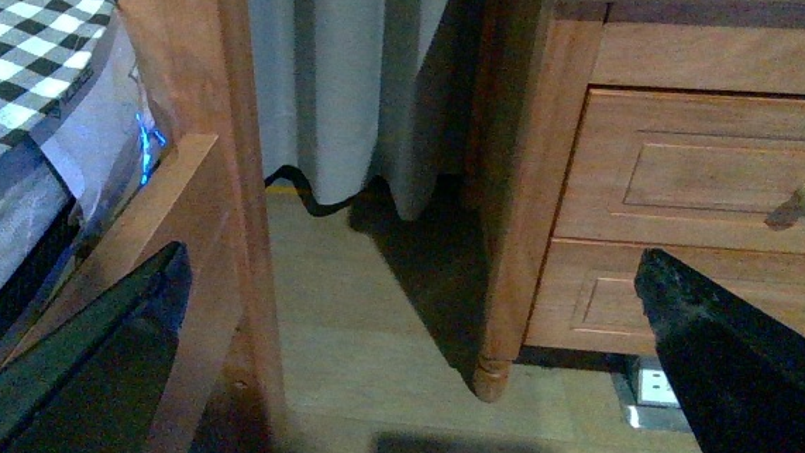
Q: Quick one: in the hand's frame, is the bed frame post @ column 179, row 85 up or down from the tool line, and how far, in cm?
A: 6.7 down
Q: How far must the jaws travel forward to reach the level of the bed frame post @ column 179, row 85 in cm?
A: 23.5
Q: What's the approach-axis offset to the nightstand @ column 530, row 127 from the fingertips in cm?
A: 30.0
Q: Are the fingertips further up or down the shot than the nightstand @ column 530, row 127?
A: down
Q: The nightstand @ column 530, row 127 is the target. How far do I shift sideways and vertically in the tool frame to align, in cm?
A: 12.1 to the right, 13.0 down
